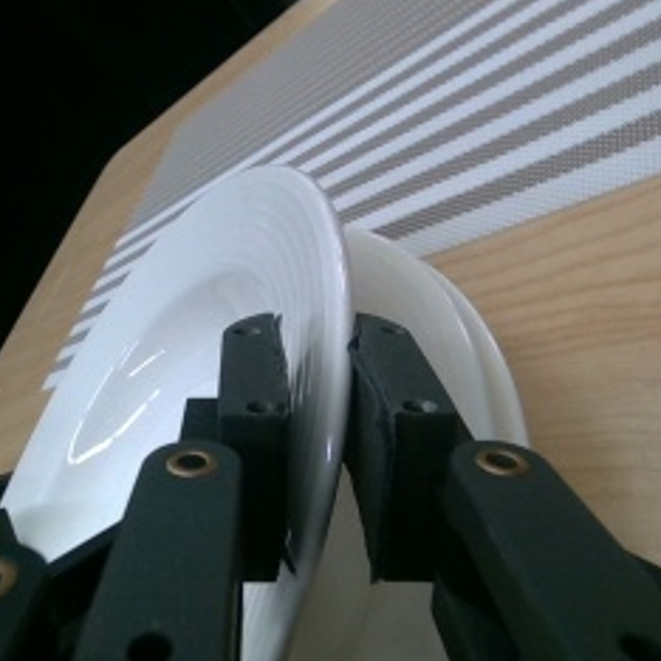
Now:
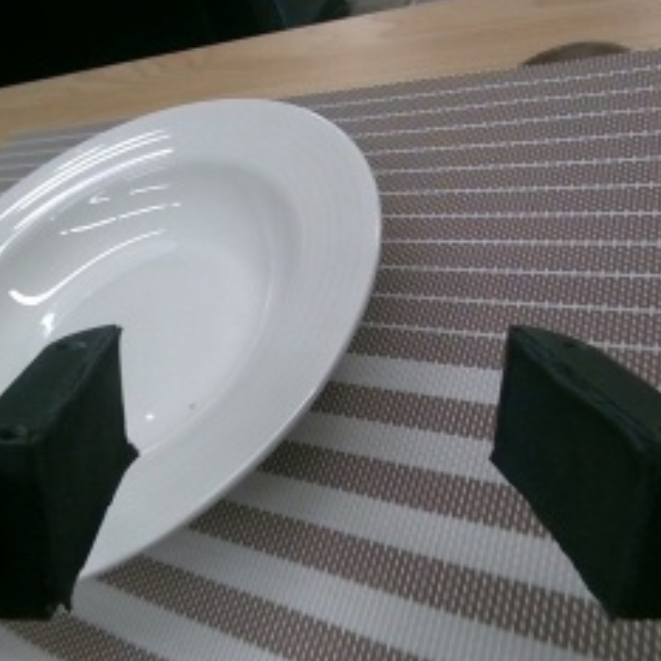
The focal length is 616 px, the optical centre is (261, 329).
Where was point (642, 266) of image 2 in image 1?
out of view
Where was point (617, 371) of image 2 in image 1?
on the gripper
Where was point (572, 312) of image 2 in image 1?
out of view
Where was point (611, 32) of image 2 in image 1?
out of view
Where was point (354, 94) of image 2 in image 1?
out of view
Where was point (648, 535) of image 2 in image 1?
on the gripper
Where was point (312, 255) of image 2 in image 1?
out of view
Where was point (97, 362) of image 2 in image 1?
on the gripper
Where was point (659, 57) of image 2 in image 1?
out of view
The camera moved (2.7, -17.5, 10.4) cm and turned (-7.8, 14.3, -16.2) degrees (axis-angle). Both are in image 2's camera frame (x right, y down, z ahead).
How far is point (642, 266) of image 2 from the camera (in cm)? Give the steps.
Match in image 1: out of view, so can't triangulate
Depth by eye ≈ 17.7 cm
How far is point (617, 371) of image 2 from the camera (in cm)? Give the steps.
Match in image 1: it moves with the camera, so can't triangulate
Depth by eye ≈ 8.1 cm
